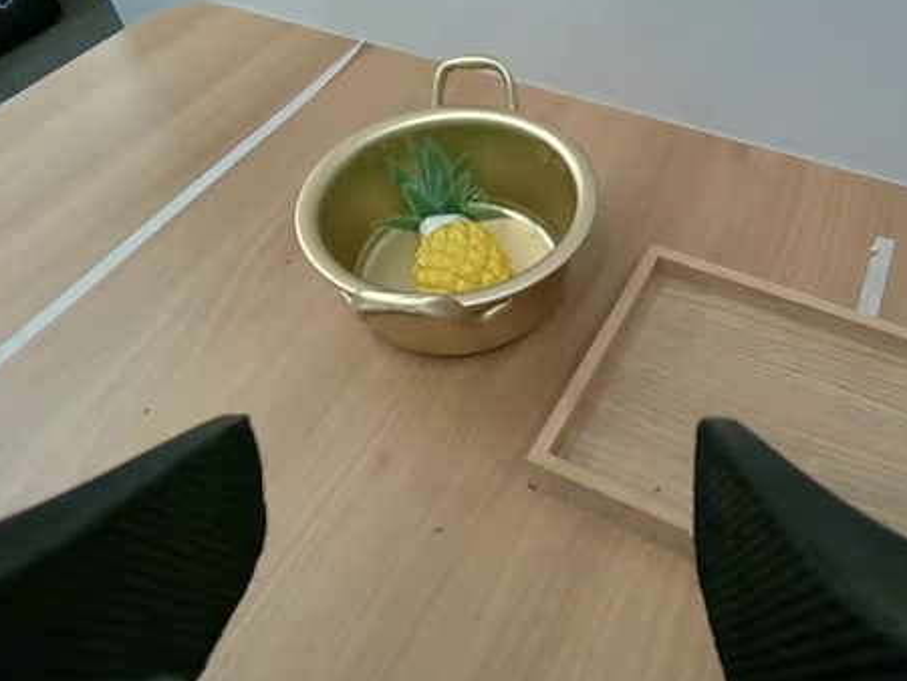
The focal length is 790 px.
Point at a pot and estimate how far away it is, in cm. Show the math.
Location: (535, 174)
Edge pixels: (373, 124), (542, 317)
Apparent size = sqrt((542 - 373)**2 + (317 - 124)**2) = 257 px
True size ~ 15.9 cm
Distance = focal length * true size / apparent size = 790 * 15.9 / 257 = 48.9 cm
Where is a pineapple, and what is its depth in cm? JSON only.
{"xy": [460, 258], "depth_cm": 41.8}
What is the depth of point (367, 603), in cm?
35.0
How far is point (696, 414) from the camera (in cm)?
40.8
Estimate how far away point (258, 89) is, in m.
0.64
